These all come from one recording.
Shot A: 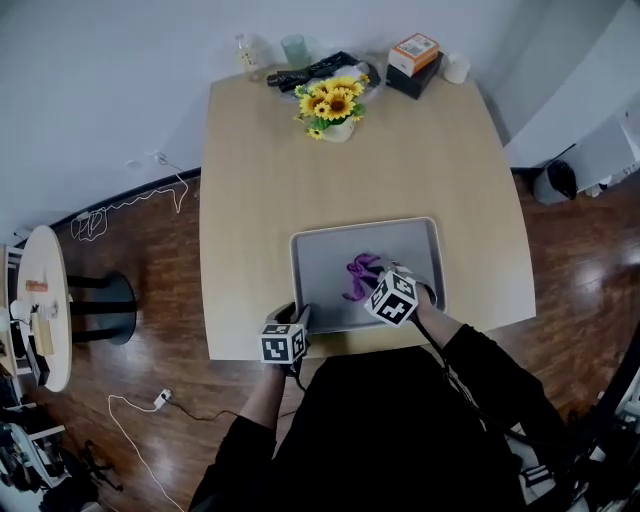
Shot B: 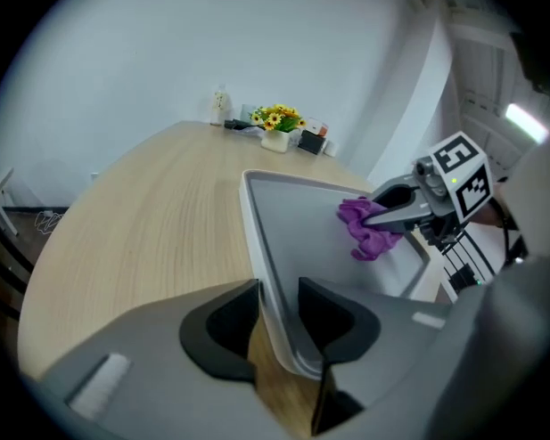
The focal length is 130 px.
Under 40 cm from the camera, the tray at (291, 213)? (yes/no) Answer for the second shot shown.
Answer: yes
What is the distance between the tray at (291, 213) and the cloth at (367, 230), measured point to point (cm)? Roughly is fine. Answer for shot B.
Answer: approx. 12 cm
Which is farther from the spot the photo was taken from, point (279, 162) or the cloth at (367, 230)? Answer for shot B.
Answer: point (279, 162)
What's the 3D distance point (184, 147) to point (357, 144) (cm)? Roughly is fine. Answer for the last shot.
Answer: approx. 127 cm
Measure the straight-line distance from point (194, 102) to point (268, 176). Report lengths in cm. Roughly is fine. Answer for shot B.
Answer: approx. 74 cm
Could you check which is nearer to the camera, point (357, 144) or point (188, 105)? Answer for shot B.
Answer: point (188, 105)
